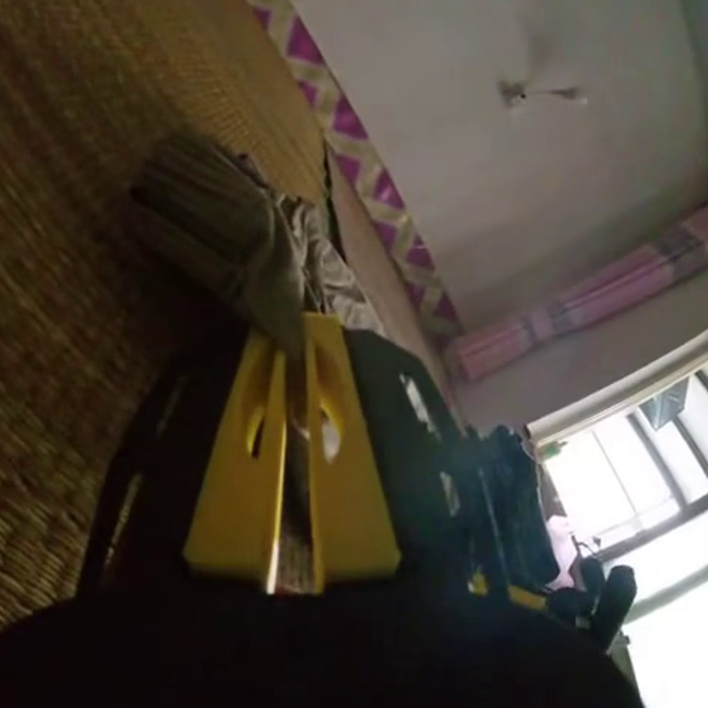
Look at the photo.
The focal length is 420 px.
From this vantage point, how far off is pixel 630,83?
5.4 ft.
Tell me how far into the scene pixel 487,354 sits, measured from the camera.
7.7 ft.
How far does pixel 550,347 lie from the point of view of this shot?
7.4 ft.
